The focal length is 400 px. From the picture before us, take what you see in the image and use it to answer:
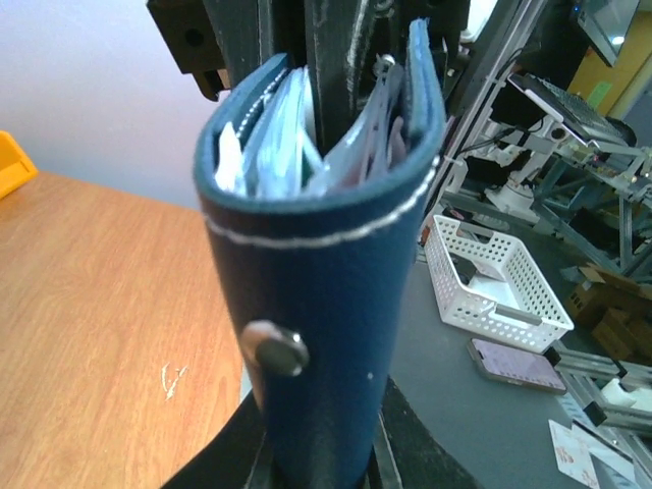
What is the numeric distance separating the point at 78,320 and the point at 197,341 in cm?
13.2

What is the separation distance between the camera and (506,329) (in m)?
0.675

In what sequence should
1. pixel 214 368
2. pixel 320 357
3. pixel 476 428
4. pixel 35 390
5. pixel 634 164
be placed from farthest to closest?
1. pixel 634 164
2. pixel 476 428
3. pixel 214 368
4. pixel 35 390
5. pixel 320 357

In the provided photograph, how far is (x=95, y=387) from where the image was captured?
391mm

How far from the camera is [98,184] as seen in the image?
0.723 metres

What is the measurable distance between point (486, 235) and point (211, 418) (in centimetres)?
73.7

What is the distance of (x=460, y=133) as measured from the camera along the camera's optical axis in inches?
28.87

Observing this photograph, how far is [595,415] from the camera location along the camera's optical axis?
62.3cm

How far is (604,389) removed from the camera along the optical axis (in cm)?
68.7

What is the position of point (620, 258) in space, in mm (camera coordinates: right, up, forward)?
(2497, -140, 3307)

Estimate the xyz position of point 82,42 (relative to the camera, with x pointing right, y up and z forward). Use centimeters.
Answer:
(-36.9, 30.5, 60.5)

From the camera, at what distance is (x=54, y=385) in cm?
37.9

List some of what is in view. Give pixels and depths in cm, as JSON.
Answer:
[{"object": "small metal stud", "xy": [280, 351], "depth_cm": 4.5}]

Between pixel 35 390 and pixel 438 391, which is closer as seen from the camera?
pixel 35 390

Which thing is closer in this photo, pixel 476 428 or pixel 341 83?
pixel 341 83

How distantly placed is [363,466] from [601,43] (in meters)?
0.792

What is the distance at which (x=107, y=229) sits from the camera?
0.595 metres

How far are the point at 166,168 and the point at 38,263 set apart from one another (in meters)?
0.287
